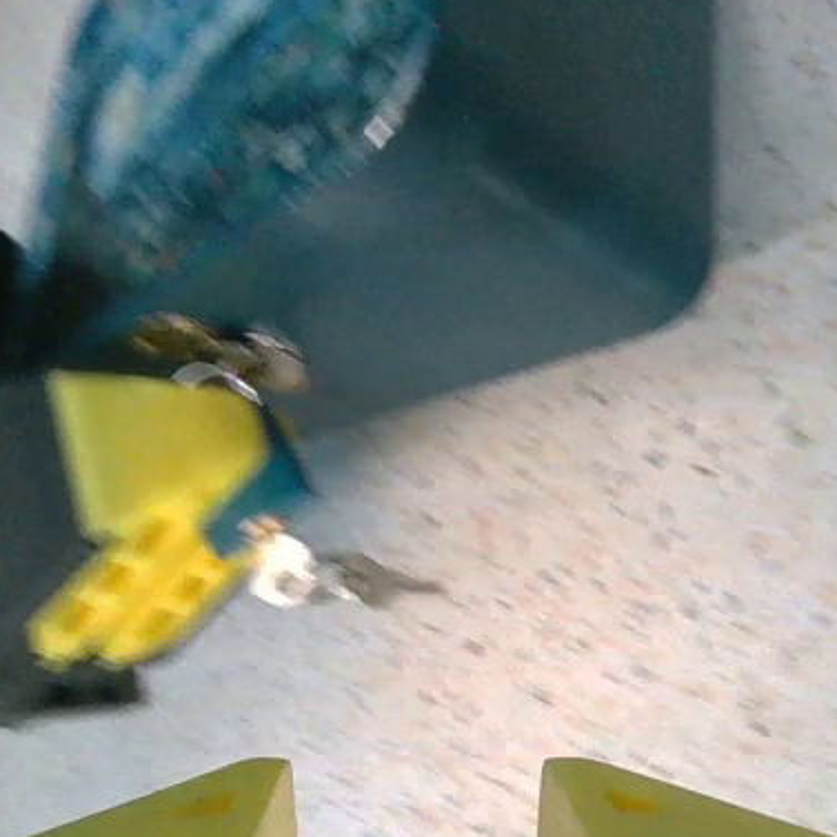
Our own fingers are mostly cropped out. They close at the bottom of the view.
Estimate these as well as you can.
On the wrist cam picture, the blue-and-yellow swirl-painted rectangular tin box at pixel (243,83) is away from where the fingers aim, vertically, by 6.7 cm up.
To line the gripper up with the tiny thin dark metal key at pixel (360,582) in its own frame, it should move 1.5 cm to the left and 7.1 cm down.
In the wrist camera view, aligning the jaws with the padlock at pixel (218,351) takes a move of 4.0 cm to the left and 1.7 cm up.
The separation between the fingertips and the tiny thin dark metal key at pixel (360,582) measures 16.9 cm.
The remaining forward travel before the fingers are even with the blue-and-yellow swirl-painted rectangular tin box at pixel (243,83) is 9.8 cm.
